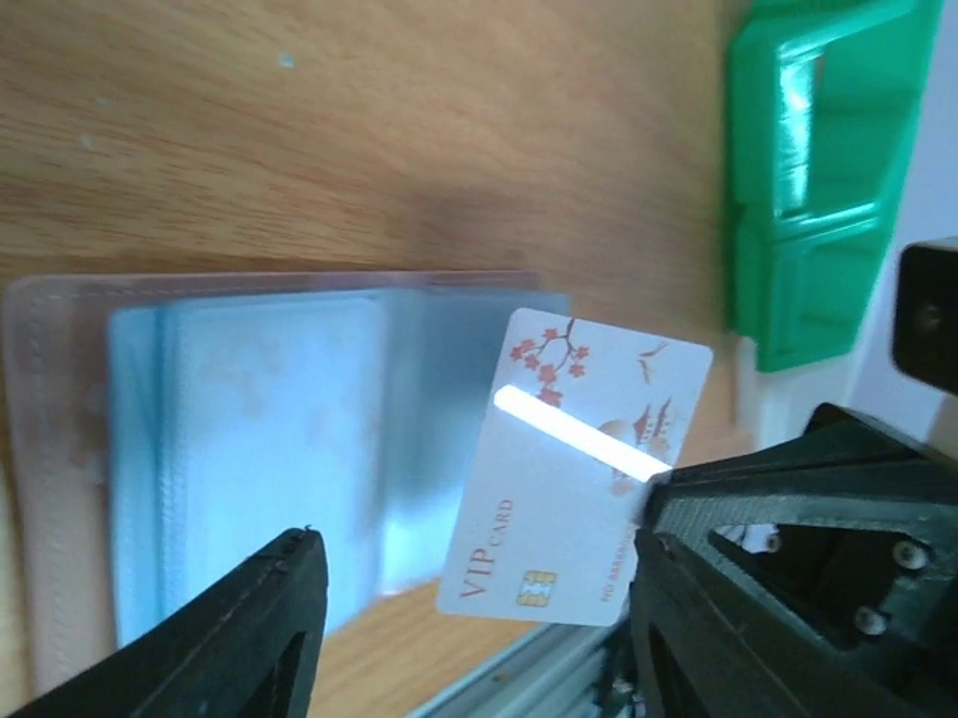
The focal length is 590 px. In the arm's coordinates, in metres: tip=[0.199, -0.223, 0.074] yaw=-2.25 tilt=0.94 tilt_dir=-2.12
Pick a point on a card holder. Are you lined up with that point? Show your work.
Card holder: at (255, 434)
Spot straight below the gripper: (272, 455)
Gap right in the image ≈ -0.003 m
Gap up in the image ≈ 0.007 m
Image right, in the arm's axes = (cos(yaw), sin(yaw)) = (cos(-2.25), sin(-2.25)) = (-0.628, -0.778)
Image up, in the arm's axes = (-sin(yaw), cos(yaw)) = (0.778, -0.628)
Move = gap right × image right + gap up × image up = -0.003 × (-0.628, -0.778) + 0.007 × (0.778, -0.628) = (0.007, -0.002) m
New position = tip + move = (0.199, -0.223) + (0.007, -0.002) = (0.206, -0.225) m
Distance to move = √(0.007² + (-0.002)²) = 0.007 m
Lined up (within 0.02 m)? 0.007 < 0.02, so yes
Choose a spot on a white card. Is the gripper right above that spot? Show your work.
White card: at (577, 479)
Spot straight below the gripper: (272, 455)
Gap right in the image ≈ 0.057 m
Gap up in the image ≈ -0.016 m
Image right, in the arm's axes = (cos(yaw), sin(yaw)) = (cos(-2.25), sin(-2.25)) = (-0.628, -0.778)
Image up, in the arm's axes = (-sin(yaw), cos(yaw)) = (0.778, -0.628)
Move = gap right × image right + gap up × image up = 0.057 × (-0.628, -0.778) + (-0.016) × (0.778, -0.628) = (-0.048, -0.034) m
New position = tip + move = (0.199, -0.223) + (-0.048, -0.034) = (0.151, -0.257) m
Distance to move = √((-0.048)² + (-0.034)²) = 0.059 m
Lined up (within 0.02 m)? 0.059 ≥ 0.02, so no
